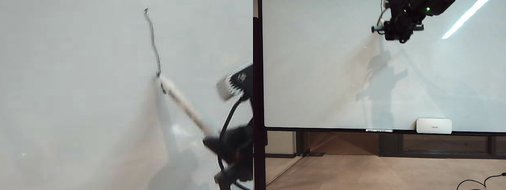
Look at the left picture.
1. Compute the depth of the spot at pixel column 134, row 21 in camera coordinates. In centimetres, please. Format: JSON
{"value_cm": 52.3}
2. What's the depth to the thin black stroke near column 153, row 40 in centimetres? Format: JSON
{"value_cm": 53.3}
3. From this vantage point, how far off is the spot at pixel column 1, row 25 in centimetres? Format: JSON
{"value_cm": 48.1}
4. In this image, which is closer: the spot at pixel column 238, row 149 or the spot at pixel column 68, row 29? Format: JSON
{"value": "spot at pixel column 238, row 149"}
